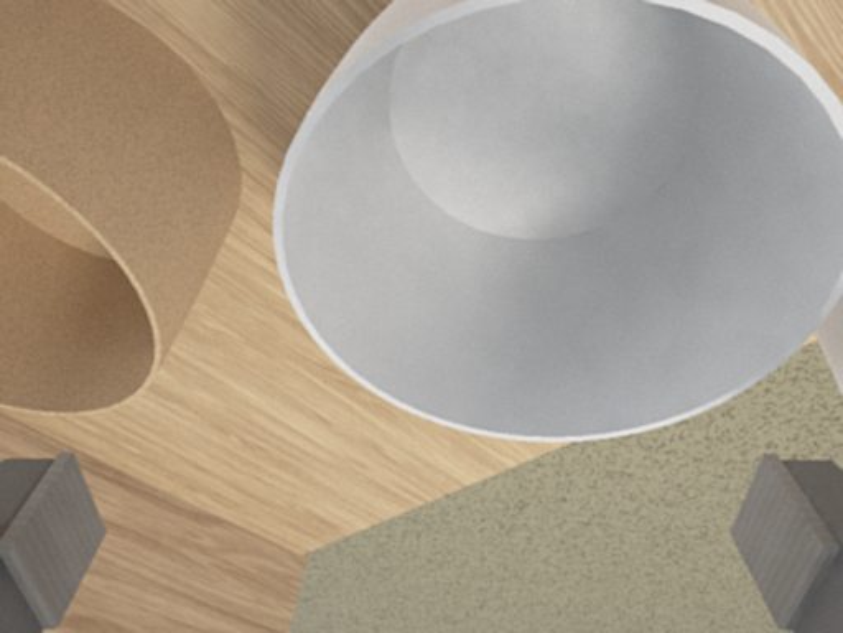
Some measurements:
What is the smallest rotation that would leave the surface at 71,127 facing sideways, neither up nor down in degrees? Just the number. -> 1
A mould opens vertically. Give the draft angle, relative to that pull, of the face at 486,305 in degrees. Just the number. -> 11
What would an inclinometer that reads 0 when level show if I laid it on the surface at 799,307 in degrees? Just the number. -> 89
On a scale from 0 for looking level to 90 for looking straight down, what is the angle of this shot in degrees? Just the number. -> 45
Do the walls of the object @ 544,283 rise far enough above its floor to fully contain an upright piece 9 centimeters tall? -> Yep
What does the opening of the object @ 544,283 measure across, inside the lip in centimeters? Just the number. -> 21
